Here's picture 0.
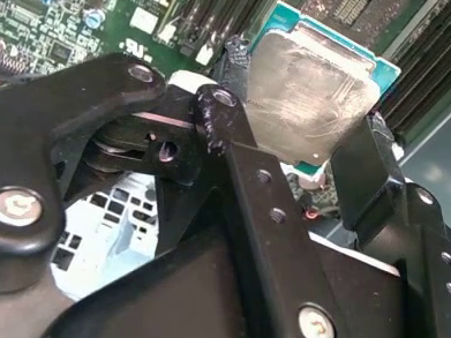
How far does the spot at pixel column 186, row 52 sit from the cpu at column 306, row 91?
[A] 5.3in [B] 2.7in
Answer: [A] 5.3in
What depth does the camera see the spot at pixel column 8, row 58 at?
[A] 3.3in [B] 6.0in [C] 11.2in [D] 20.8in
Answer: [C] 11.2in
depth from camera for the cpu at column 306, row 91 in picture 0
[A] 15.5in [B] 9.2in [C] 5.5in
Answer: [C] 5.5in
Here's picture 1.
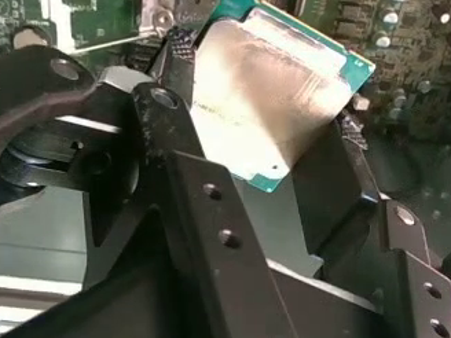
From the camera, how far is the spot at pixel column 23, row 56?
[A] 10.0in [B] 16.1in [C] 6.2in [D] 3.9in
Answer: [D] 3.9in
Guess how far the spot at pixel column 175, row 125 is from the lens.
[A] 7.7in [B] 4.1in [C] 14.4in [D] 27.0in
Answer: [B] 4.1in
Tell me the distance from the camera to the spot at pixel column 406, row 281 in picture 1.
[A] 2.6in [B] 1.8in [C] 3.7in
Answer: [C] 3.7in
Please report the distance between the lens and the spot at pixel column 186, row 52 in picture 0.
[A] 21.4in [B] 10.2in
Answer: [B] 10.2in
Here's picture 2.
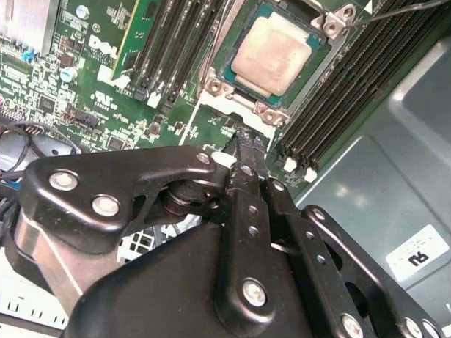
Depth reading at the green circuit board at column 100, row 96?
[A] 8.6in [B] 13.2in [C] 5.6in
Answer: [A] 8.6in
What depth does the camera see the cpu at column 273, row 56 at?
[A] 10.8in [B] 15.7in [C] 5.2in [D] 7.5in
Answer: [D] 7.5in
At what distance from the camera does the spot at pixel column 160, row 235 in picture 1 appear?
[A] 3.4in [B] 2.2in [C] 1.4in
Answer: [A] 3.4in
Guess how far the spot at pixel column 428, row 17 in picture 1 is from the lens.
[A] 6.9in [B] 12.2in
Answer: [B] 12.2in
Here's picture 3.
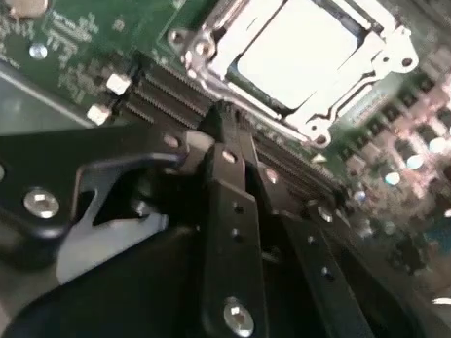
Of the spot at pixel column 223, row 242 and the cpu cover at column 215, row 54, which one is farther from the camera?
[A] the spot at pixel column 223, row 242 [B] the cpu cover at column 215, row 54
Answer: [B] the cpu cover at column 215, row 54
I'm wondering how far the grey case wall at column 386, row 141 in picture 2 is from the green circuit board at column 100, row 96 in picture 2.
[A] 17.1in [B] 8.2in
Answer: [B] 8.2in
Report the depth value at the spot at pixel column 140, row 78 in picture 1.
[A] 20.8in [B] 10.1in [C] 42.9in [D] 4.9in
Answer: [D] 4.9in
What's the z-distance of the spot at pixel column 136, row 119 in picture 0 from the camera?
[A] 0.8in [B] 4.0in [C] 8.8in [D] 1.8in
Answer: [B] 4.0in
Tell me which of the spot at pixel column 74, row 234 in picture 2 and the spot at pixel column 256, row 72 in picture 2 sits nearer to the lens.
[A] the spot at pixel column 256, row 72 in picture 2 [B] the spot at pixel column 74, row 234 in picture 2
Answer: [B] the spot at pixel column 74, row 234 in picture 2
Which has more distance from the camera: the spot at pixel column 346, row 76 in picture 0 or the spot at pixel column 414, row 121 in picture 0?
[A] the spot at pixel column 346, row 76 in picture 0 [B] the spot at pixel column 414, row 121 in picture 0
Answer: [B] the spot at pixel column 414, row 121 in picture 0
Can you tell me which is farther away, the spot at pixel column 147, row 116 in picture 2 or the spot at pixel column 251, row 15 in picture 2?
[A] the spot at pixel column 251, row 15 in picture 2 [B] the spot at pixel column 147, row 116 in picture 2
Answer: [B] the spot at pixel column 147, row 116 in picture 2
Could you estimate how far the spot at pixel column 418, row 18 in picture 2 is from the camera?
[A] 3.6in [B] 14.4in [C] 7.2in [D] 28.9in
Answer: [C] 7.2in
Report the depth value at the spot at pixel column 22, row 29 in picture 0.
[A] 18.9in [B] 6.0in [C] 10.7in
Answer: [C] 10.7in
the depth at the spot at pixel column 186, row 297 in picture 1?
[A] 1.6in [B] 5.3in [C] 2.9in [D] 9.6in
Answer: [C] 2.9in
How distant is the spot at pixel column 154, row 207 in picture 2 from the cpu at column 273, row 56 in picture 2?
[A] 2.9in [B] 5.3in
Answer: [B] 5.3in
